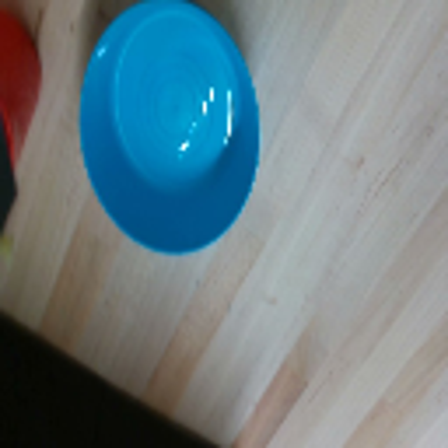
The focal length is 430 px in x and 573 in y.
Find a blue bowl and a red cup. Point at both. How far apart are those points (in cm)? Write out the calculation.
Blue bowl: pixel (169, 124), depth ≈ 33.9 cm
Red cup: pixel (15, 71), depth ≈ 30.1 cm
Offset across the image ≈ 10.3 cm
Depth offset = 33.9 − 30.1 = 3.8 cm
Distance = √(offset across the image² + depth offset²) = √(10.3² + 3.8²) = 11.0 cm
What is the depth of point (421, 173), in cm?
34.0
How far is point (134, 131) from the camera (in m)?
0.34
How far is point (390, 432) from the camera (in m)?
0.42
